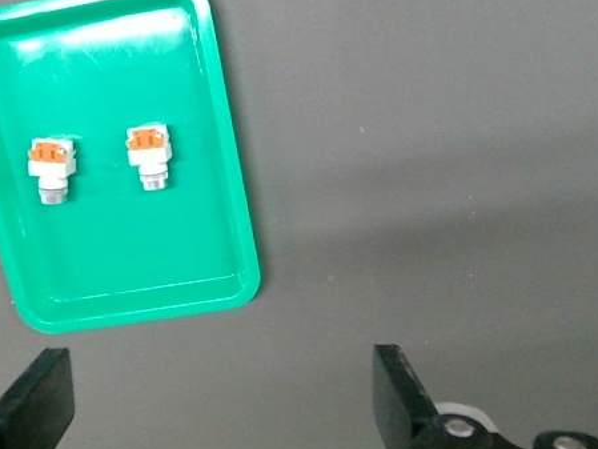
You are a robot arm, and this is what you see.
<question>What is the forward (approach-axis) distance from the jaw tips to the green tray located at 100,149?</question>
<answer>37.3 cm</answer>
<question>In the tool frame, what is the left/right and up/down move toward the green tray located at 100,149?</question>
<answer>left 15.1 cm, up 6.7 cm</answer>
